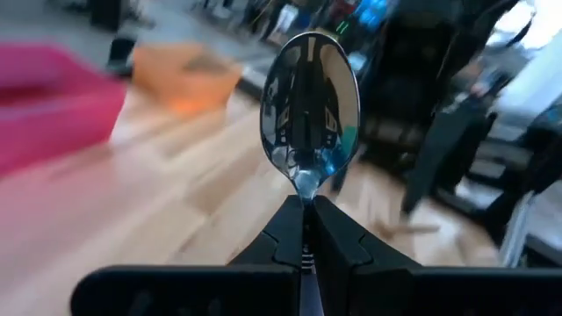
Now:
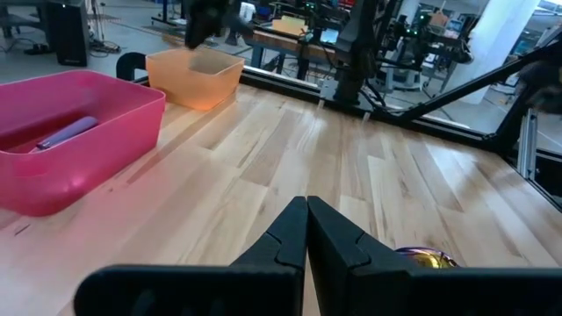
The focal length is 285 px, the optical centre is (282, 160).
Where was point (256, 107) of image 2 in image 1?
[242, 121]
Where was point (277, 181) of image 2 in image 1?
[224, 210]
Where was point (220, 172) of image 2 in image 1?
[164, 187]
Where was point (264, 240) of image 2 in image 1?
on the gripper
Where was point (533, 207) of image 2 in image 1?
hidden
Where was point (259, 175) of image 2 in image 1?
[205, 200]
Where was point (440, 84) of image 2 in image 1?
hidden
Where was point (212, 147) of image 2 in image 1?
[168, 157]
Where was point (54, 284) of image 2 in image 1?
out of view
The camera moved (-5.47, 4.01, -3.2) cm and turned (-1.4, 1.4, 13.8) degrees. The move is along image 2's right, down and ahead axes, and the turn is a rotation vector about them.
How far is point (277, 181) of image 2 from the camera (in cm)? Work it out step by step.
Same point in image 1: (224, 210)
Lens distortion: small
Corrected for the turn = (224, 210) rotated by (1.4, -1.4, -13.8) degrees = (230, 216)
Shift in x = 230 - 277 = -47 px
Pixels from centre = 230 - 282 = -52 px
Depth = (focal length * move right - pixels from centre * move ahead) / shift = (285 * (-5.47) - (-52) * (-3.2)) / (-47) = (-1558.95 - 166.4) / (-47) = -1725.35 / (-47) = 36.7 cm
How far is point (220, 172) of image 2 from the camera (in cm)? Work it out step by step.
Same point in image 1: (164, 187)
Lens distortion: small
Corrected for the turn = (164, 187) rotated by (1.4, -1.4, -13.8) degrees = (165, 209)
Shift in x = 165 - 220 = -55 px
Pixels from centre = 165 - 282 = -117 px
Depth = (focal length * move right - pixels from centre * move ahead) / shift = (285 * (-5.47) - (-117) * (-3.2)) / (-55) = (-1558.95 - 374.4) / (-55) = -1933.35 / (-55) = 35.2 cm
